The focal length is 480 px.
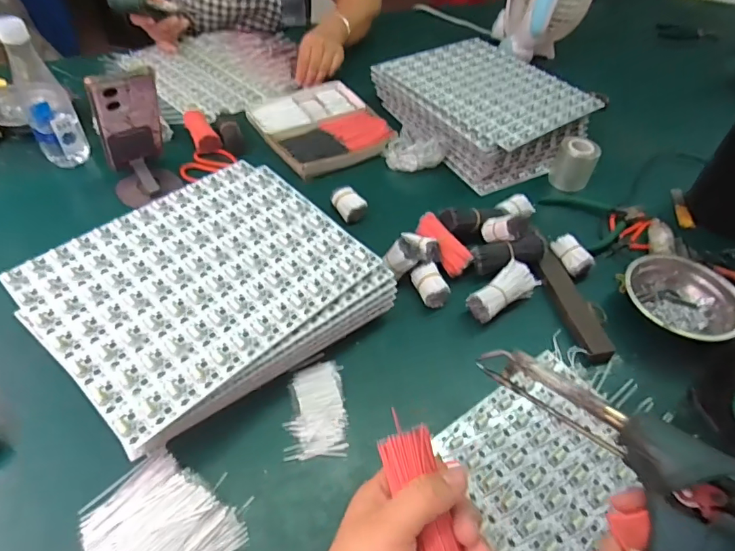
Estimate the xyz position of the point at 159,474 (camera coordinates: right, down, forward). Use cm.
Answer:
(-18.1, 17.3, 41.4)

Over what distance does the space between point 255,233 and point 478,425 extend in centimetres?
30.9

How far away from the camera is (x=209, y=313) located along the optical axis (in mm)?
450

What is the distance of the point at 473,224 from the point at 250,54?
2.174 ft

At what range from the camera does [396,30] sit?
1217mm

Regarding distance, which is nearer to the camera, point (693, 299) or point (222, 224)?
point (222, 224)

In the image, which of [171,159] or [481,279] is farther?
[171,159]

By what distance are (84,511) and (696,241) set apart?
0.815 meters

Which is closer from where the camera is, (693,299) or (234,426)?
(234,426)

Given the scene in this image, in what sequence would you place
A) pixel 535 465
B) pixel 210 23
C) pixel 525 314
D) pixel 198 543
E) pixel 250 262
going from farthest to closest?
pixel 210 23, pixel 525 314, pixel 250 262, pixel 535 465, pixel 198 543

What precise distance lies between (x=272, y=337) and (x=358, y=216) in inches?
10.91

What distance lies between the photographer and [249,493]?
1.364 ft

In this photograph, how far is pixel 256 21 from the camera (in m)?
1.061

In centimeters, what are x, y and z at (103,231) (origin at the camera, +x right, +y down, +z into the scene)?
(-28.5, -4.8, 51.4)

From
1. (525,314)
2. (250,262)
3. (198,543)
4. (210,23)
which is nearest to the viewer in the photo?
(198,543)

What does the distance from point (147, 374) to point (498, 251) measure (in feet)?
1.373

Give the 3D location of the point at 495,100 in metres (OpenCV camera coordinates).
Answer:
(0.211, -0.288, 0.783)

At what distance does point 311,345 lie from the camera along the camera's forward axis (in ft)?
1.564

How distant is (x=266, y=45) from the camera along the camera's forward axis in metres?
1.025

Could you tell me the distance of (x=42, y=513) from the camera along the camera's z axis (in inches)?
15.57

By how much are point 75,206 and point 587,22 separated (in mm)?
1650

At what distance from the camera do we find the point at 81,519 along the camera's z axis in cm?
39.5

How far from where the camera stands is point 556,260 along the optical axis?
61.3 cm
